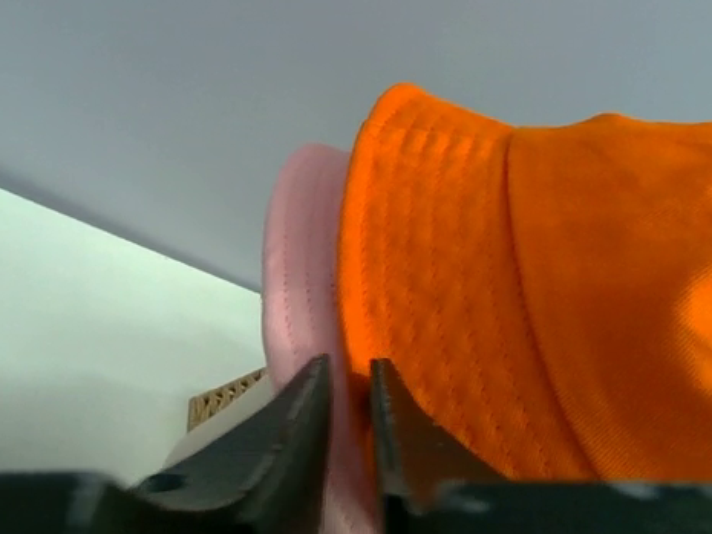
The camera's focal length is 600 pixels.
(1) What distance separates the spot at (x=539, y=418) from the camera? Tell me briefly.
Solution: Approximately 13.7 centimeters.
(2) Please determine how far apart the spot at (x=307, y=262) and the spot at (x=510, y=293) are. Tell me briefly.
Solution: My estimate is 5.2 centimeters.
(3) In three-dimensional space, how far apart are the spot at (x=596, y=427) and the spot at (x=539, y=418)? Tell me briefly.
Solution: Straight line: 1.3 centimeters.
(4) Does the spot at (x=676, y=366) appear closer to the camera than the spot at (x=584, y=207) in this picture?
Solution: yes
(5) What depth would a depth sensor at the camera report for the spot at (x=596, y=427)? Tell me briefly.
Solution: 13.3 centimeters or so.
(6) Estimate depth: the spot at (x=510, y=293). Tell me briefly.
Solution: Depth: 14.5 centimeters.
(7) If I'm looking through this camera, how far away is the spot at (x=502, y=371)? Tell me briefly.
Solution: It's roughly 14.1 centimeters from the lens.
